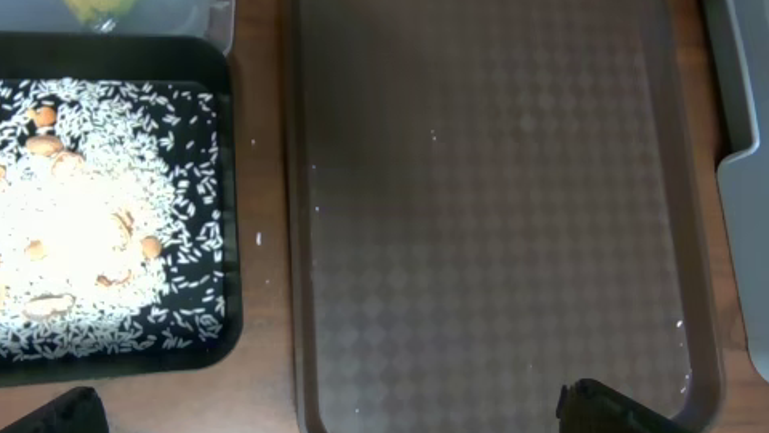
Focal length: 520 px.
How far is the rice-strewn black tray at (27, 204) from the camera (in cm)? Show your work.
Physical size ~ 19.1 cm
Opposite edges: (27, 34), (27, 382)
Size in the image = 382 - 34 = 348 px
Distance from the camera = focal length * physical size / size in the image = 520 * 19.1 / 348 = 28.5 cm
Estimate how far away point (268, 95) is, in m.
0.339
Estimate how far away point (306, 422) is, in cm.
30.8
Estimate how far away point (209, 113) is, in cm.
32.9
